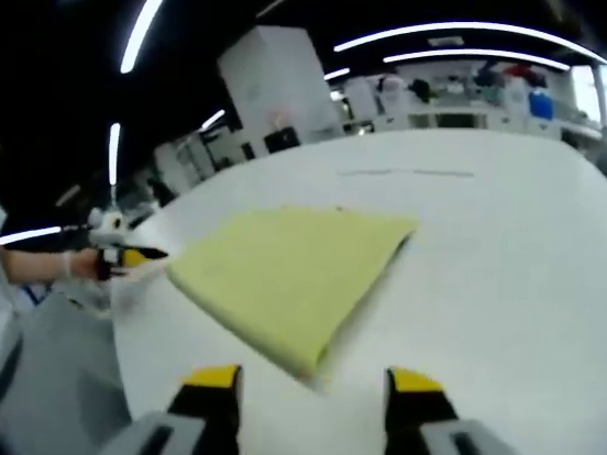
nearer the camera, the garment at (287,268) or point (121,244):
The garment at (287,268).
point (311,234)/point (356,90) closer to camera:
Point (311,234).
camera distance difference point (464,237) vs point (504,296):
0.079 metres.
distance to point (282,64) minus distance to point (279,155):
1.193 metres.
